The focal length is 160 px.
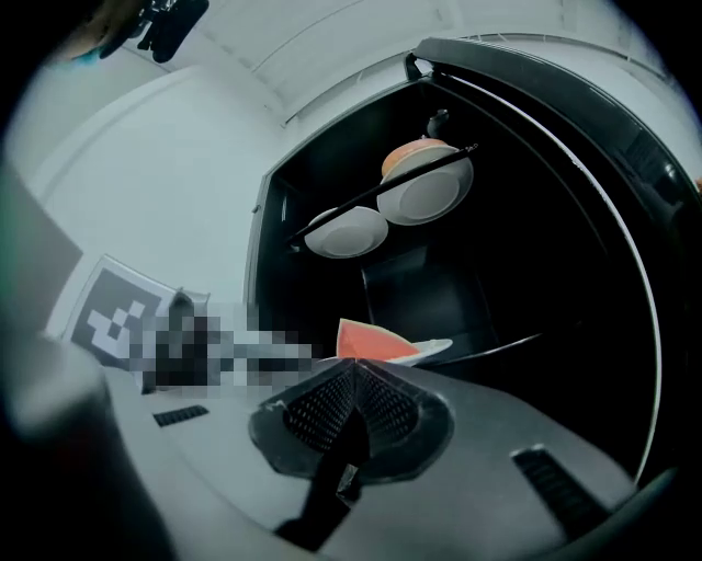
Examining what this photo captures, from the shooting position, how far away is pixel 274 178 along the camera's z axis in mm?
270

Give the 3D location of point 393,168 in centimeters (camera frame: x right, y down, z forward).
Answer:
(4.4, -13.6, 17.7)

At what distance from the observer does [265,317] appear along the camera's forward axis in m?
0.199

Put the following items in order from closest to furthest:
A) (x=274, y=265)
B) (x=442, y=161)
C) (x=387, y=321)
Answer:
(x=442, y=161)
(x=274, y=265)
(x=387, y=321)

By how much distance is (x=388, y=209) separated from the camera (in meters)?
0.240

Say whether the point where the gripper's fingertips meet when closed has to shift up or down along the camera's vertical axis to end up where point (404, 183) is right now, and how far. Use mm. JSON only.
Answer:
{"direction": "up", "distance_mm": 177}

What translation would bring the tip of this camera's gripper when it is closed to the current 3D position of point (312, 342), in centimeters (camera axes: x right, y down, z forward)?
(-6.5, 4.9, 15.0)

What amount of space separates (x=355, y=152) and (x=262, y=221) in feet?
0.650

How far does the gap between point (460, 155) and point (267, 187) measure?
30.5 centimetres

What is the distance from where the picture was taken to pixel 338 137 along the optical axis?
0.745ft

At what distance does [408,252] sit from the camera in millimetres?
415

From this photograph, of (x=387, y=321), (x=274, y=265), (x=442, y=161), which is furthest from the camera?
(x=387, y=321)

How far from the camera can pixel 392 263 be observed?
431mm

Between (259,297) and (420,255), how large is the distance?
361 millimetres

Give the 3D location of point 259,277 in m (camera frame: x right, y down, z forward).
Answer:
(-0.130, -0.003, 0.204)

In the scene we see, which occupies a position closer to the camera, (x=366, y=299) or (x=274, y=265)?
(x=274, y=265)

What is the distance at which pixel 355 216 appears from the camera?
242 mm

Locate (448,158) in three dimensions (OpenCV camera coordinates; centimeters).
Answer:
(10.7, -14.2, 15.4)

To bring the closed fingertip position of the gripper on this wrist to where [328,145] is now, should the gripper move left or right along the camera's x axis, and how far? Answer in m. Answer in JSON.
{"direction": "left", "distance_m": 0.041}

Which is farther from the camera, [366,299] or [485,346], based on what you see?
[366,299]

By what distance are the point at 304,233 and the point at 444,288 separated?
1.060 feet

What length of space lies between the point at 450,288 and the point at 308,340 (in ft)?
1.053

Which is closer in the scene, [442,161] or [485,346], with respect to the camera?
[442,161]

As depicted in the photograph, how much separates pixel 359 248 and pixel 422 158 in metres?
0.189

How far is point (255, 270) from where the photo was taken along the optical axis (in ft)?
0.662

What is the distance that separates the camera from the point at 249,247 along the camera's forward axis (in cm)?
22.2

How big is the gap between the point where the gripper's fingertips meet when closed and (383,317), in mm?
320
